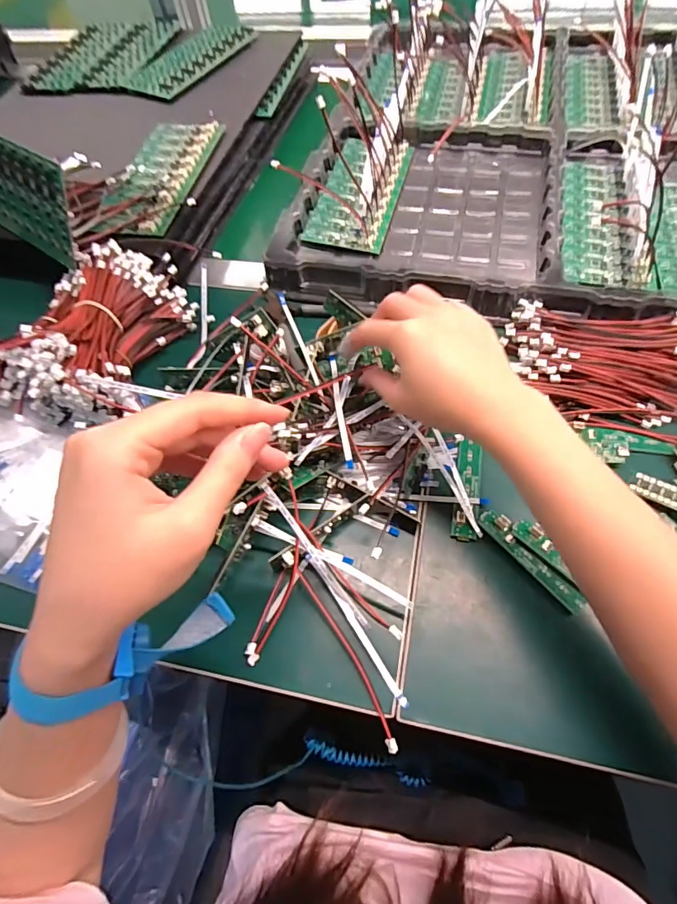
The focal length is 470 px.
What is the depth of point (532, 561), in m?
0.318
